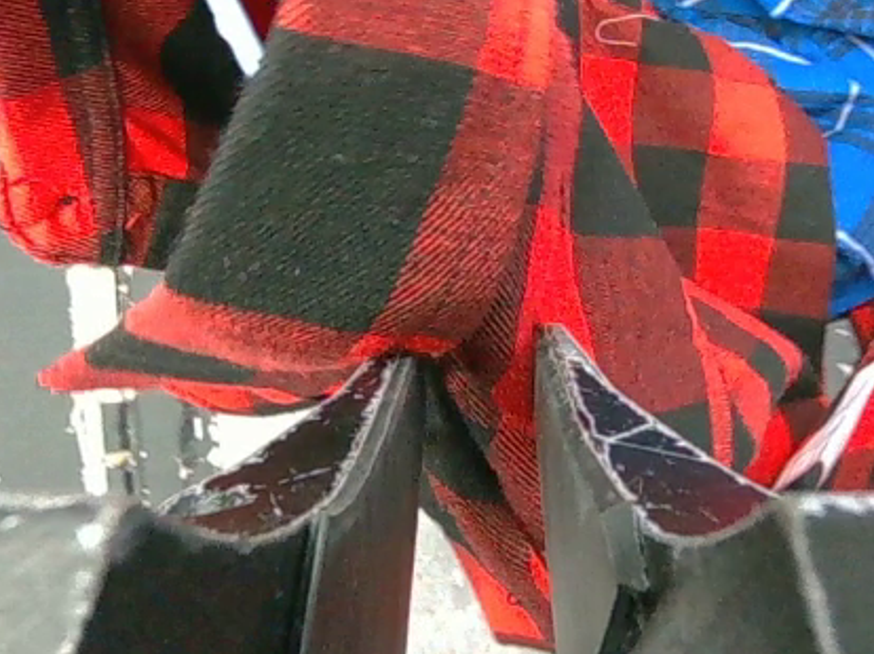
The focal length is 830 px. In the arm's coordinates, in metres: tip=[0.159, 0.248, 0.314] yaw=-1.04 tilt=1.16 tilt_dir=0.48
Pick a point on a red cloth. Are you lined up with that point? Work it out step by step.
Red cloth: at (478, 150)
Going straight down, the gripper lands at: (479, 351)
Error right in the image ≈ -0.004 m
Error up in the image ≈ 0.025 m
Image right, in the arm's axes = (cos(yaw), sin(yaw)) = (cos(-1.04), sin(-1.04)) = (0.506, -0.862)
Image up, in the arm's axes = (-sin(yaw), cos(yaw)) = (0.862, 0.506)
Move = error right * image right + error up * image up = -0.004 * (0.506, -0.862) + 0.025 * (0.862, 0.506) = (0.020, 0.016) m
New position = tip + move = (0.159, 0.248) + (0.020, 0.016) = (0.179, 0.264) m
Length of the move = sqrt(0.020^2 + 0.016^2) = 0.026 m
Lined up (within 0.02 m)? 0.026 >= 0.02, so no
